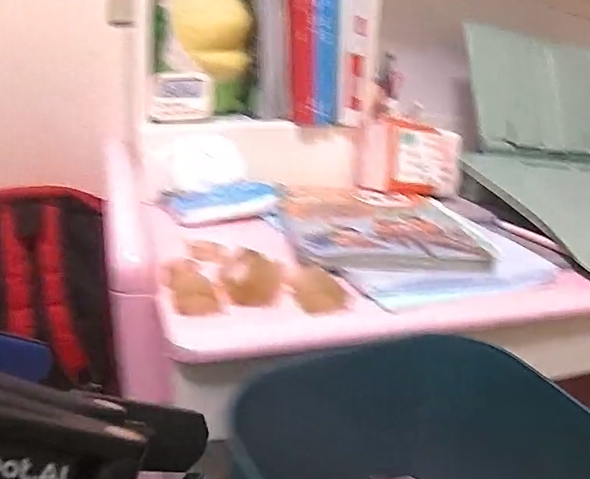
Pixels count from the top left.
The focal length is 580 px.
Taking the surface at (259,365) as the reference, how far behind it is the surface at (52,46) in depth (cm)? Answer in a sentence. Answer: I'd say 39.3 cm.
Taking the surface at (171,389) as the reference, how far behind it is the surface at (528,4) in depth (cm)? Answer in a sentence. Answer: I'd say 57.8 cm.
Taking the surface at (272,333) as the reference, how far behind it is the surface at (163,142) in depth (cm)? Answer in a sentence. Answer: I'd say 27.8 cm.
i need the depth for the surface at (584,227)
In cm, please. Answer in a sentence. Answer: It's roughly 63.8 cm from the lens.
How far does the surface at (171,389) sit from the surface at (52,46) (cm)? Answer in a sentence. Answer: It comes to 63.5 cm.
